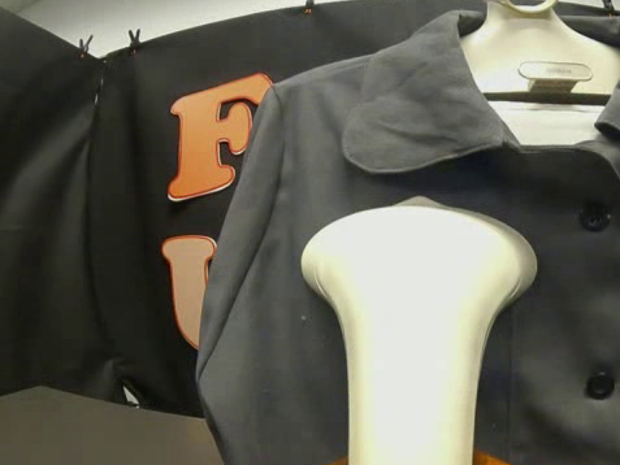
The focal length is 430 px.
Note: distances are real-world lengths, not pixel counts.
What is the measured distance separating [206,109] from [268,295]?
993mm

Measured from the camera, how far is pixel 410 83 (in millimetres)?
250

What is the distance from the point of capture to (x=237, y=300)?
0.762ft

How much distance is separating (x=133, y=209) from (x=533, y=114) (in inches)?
44.65

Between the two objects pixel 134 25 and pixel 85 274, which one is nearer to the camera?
pixel 85 274

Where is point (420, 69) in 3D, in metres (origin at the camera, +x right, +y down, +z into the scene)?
(0.064, -0.122, 0.249)

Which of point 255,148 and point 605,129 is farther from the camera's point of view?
point 255,148

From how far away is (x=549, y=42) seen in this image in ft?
0.831

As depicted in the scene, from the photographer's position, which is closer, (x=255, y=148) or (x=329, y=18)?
(x=255, y=148)

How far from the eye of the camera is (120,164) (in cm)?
118.4

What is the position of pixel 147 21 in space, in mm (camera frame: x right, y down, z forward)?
(-637, -885, 1287)

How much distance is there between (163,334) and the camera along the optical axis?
1101 millimetres

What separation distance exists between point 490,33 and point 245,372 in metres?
0.319

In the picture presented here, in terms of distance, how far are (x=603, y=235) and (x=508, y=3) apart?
0.236 m

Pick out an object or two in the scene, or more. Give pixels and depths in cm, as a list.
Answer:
- grey counter (82, 461): 36.7 cm

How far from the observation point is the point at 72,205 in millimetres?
1124

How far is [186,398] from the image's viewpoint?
1.074 meters

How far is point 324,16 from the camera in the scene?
1.047 m
